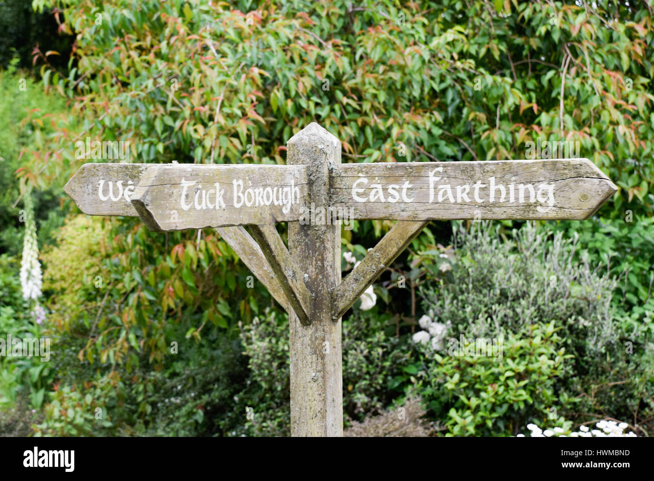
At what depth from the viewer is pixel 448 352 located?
3.51 meters

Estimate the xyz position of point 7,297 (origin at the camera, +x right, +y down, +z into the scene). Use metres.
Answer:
(-2.87, 0.51, 5.70)

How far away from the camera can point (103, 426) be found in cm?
401

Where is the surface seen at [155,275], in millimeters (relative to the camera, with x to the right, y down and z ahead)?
(-943, 195, 3503)

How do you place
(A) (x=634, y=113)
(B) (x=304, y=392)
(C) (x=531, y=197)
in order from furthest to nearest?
1. (A) (x=634, y=113)
2. (B) (x=304, y=392)
3. (C) (x=531, y=197)

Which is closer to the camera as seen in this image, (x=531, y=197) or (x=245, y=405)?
(x=531, y=197)

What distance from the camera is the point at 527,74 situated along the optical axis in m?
4.37

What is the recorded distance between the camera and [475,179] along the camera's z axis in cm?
183

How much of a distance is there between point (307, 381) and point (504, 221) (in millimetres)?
2426

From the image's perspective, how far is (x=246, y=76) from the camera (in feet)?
10.7

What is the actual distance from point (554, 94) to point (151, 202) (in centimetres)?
304

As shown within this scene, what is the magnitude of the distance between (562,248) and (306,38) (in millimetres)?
1948

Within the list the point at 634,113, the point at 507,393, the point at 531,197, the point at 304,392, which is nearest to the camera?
the point at 531,197

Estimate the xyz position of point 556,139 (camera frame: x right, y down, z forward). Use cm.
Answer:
(128, -56, 355)

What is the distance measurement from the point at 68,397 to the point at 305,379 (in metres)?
2.48

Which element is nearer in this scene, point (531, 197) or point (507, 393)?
point (531, 197)

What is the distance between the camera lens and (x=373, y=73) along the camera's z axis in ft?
11.8

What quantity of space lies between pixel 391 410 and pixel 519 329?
2.85 ft

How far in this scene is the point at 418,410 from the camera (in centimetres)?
333

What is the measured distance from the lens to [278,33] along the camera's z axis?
3.37 meters

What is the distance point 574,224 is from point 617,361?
1014 millimetres

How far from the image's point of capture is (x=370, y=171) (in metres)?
2.00
